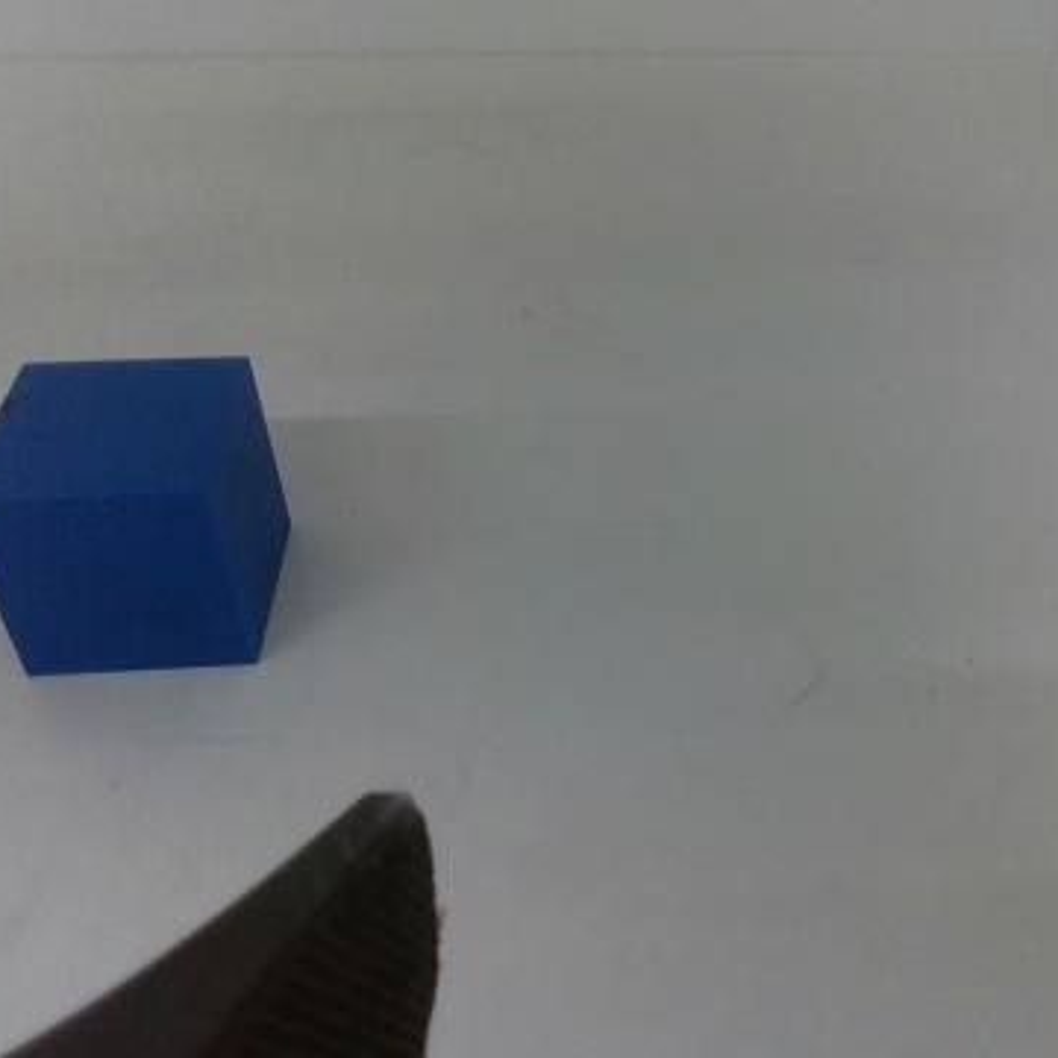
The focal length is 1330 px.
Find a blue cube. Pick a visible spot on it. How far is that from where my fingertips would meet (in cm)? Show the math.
Where the fingertips would meet: pixel (788, 880), depth ≈ 11.9 cm
Blue cube: pixel (121, 515), depth ≈ 27.5 cm
Ahead = object depth - fingertip depth = 27.5 - 11.9 = 15.6 cm
Right of the fingertips ≈ -12.9 cm
Down from the fingertips ≈ -3.4 cm
Total distance = √(ahead² + right² + down²) = √(15.6² + (-12.9)² + (-3.4)²) = 20.5 cm
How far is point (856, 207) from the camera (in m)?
0.492
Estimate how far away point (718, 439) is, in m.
0.376
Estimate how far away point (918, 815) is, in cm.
27.6
